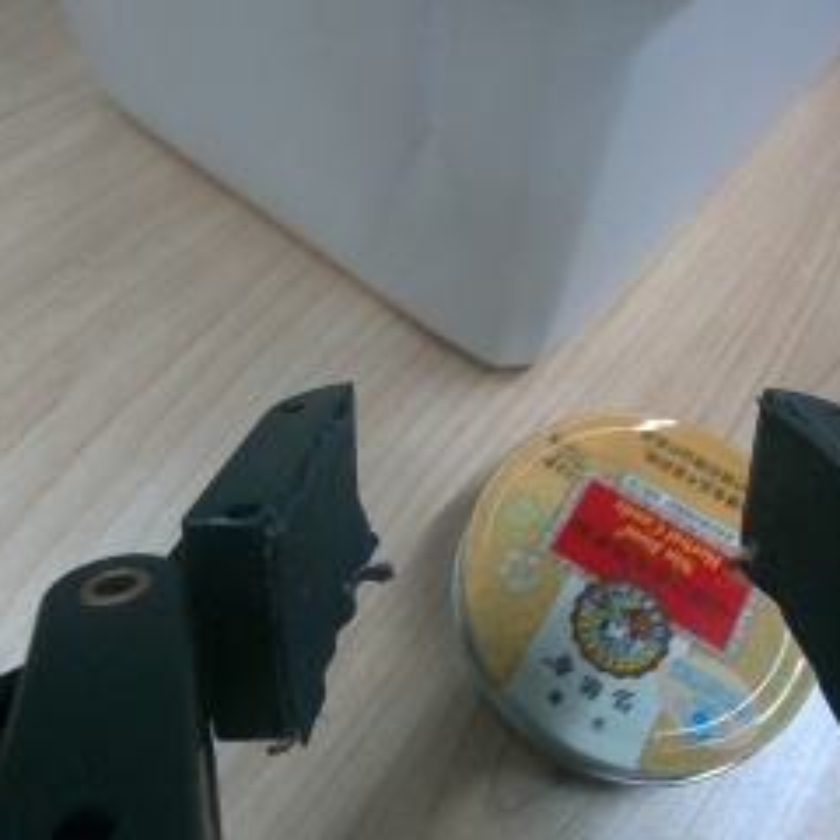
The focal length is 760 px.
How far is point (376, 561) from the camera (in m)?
0.163
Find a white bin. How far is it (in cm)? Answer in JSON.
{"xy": [484, 141], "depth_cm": 12.7}
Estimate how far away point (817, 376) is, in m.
0.198
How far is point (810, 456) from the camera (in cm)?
8.9
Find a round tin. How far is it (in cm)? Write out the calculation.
Pixel: (638, 659)
Edge pixels: (569, 426), (675, 781)
Apparent span = sqrt((675 - 569)**2 + (781 - 426)**2) = 370 px
Actual span ~ 6.8 cm
Distance from the camera = focal length * actual span / apparent span = 760 * 6.8 / 370 = 14.0 cm
